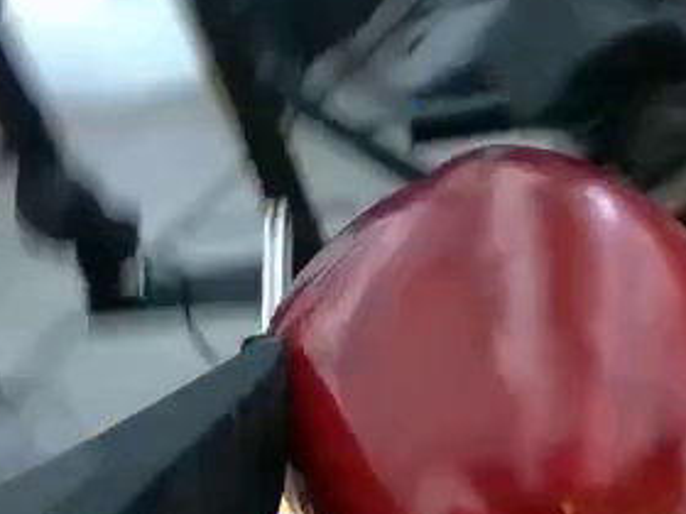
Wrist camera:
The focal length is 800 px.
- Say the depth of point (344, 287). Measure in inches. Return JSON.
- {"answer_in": 4.1}
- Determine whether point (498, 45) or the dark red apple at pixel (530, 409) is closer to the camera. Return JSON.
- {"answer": "dark red apple at pixel (530, 409)"}
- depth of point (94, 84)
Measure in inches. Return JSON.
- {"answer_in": 185.5}
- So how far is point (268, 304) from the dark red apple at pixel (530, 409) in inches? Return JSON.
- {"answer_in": 25.4}
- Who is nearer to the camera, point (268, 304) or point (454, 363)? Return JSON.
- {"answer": "point (454, 363)"}
